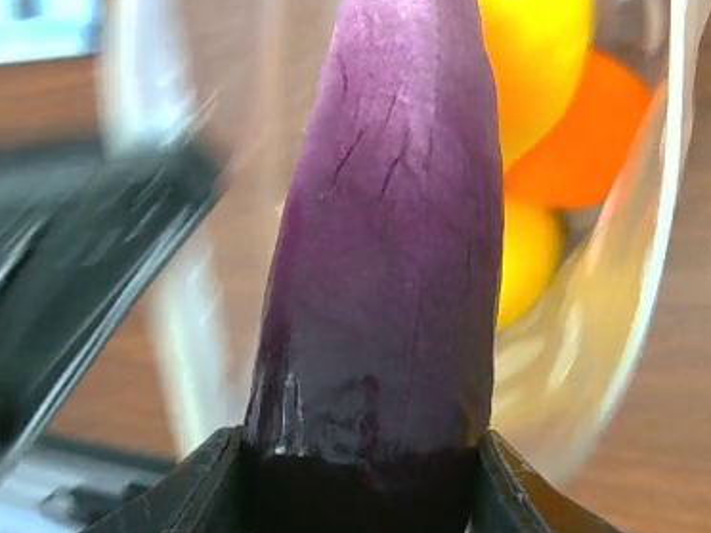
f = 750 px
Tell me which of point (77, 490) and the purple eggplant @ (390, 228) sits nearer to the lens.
the purple eggplant @ (390, 228)
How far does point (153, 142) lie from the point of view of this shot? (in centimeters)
14.7 cm
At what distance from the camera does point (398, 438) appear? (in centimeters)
12.1 cm
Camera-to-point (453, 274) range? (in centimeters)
13.1 cm
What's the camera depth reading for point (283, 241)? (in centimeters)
13.5 cm
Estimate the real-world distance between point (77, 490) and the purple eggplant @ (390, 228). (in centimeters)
59.4 cm
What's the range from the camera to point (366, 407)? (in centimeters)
12.2 cm
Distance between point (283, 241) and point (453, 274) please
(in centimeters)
3.1 cm
